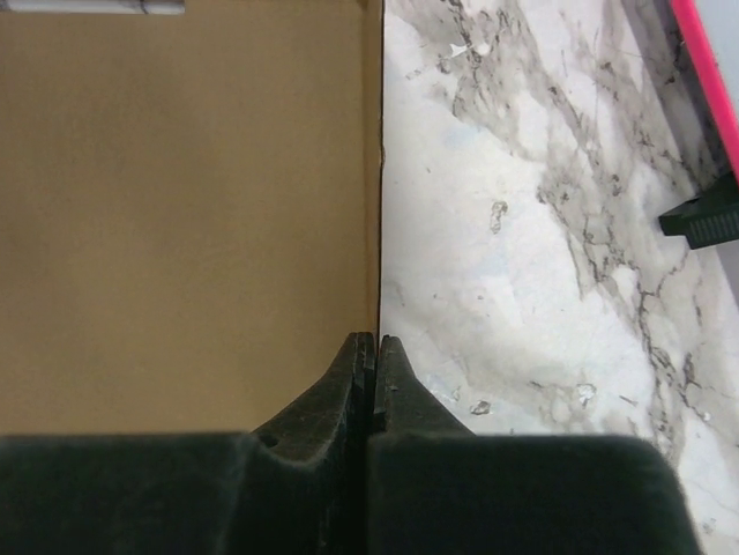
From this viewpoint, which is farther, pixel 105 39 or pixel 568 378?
pixel 568 378

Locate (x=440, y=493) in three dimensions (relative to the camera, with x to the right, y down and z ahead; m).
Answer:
(0.004, 0.013, 0.030)

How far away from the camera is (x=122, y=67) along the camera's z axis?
0.567 ft

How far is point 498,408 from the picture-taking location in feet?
0.68

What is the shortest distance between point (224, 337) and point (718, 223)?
0.18 metres

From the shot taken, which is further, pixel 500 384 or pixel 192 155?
pixel 500 384

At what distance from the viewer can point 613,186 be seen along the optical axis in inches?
7.48

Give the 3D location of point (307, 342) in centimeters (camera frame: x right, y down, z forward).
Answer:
(-2.3, 2.5, 19.4)

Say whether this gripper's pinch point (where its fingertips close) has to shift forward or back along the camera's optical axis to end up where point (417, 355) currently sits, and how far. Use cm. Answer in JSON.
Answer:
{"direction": "forward", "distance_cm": 5.0}

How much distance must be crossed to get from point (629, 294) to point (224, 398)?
0.17m

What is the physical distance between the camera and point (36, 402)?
7.70 inches

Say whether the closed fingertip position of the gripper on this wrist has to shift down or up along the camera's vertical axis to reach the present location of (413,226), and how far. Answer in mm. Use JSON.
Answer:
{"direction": "up", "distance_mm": 39}

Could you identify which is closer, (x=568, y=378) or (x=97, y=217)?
(x=97, y=217)

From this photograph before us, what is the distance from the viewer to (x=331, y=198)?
0.18 m

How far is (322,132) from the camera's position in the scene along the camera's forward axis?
179mm

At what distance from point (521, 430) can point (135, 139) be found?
187 mm

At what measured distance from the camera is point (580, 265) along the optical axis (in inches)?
7.70

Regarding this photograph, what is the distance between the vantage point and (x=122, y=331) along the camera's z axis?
191 mm

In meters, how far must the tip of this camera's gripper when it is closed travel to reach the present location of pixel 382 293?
0.05

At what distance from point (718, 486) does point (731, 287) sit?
95 mm

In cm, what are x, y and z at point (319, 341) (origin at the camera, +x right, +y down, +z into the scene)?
(-1.9, 2.5, 19.4)

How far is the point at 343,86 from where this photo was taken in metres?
0.18

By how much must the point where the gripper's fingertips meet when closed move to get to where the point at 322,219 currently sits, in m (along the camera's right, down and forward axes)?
(-0.020, -0.041, 0.036)

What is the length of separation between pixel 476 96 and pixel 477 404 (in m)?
0.12

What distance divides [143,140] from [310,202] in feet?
0.20
